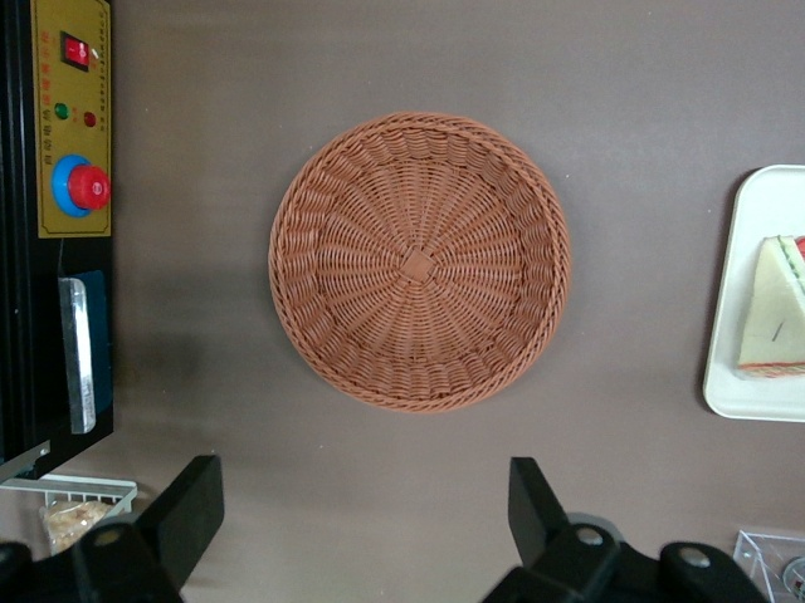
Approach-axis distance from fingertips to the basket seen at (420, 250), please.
36 cm
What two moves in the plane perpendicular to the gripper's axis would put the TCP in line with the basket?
3 cm right and 5 cm up
